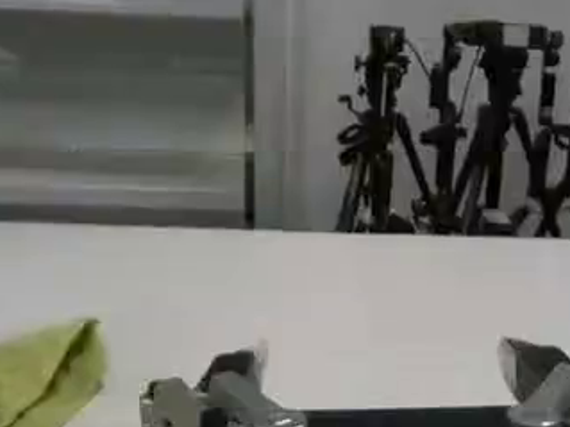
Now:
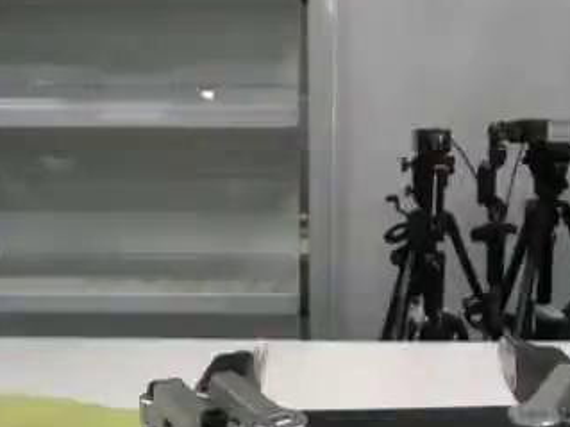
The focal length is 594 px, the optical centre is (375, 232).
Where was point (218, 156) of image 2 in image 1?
[168, 48]
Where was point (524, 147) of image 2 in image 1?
[480, 50]
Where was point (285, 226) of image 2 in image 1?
[232, 123]
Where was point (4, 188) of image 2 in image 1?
out of view
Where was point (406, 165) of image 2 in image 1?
[359, 64]
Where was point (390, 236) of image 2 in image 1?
[343, 137]
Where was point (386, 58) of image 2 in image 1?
out of view
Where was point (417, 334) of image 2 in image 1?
[366, 232]
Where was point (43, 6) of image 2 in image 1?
out of view
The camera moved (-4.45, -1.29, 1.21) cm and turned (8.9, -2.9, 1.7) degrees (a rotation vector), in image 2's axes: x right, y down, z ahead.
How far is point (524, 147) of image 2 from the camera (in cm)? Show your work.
Same point in image 1: (480, 50)
Lens distortion: small
With the camera's turn undone = (480, 50) rotated by (-8.9, 2.9, -1.7) degrees = (503, 142)
Disparity in x = 503 - 524 = -21 px
Pixels from centre = 503 - 375 = 128 px
Depth = (focal length · move right - pixels from centre · move ahead) / disparity = (594 · (-4.45) - 128 · 1.21) / (-21) = (-2643.3 - 154.88) / (-21) = -2798.18 / (-21) = 133.2 cm
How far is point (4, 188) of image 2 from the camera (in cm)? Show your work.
Same point in image 1: out of view, so can't triangulate
Depth by eye ≈ 151.6 cm
